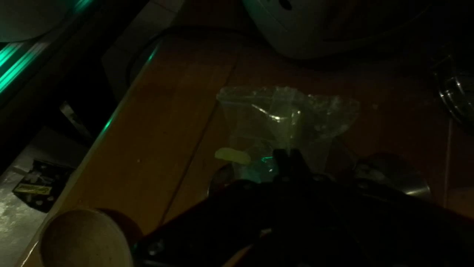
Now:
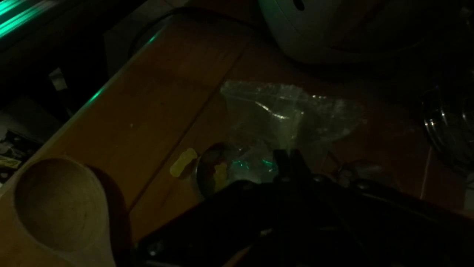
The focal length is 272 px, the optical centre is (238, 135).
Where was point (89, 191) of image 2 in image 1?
[109, 235]
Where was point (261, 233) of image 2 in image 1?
on the gripper
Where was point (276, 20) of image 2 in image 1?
[265, 22]
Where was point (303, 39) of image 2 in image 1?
[296, 37]
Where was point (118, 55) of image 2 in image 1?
[121, 68]
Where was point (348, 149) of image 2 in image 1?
[361, 140]
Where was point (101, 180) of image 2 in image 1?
[119, 221]
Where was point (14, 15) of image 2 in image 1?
[12, 64]
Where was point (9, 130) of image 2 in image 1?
[35, 160]
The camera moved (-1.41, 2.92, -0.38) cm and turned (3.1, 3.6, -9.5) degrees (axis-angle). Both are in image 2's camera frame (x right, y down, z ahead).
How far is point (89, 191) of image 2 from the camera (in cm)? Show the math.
Same point in image 1: (109, 235)
Lens distortion: small
With the camera's turn undone = (109, 235) rotated by (-3.1, -3.6, 9.5) degrees = (68, 230)
Disparity in y = 230 - 191 = 39 px
Pixels from centre = 230 - 135 = 95 px
Depth = (focal length * move down - pixels from centre * move ahead) / disparity = (272 * 2.92 - 95 * (-0.38)) / 39 = (794.24 - (-36.1)) / 39 = 830.34 / 39 = 21.3 cm
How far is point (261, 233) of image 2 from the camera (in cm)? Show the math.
Same point in image 1: it moves with the camera, so can't triangulate
Depth by eye: about 12.5 cm
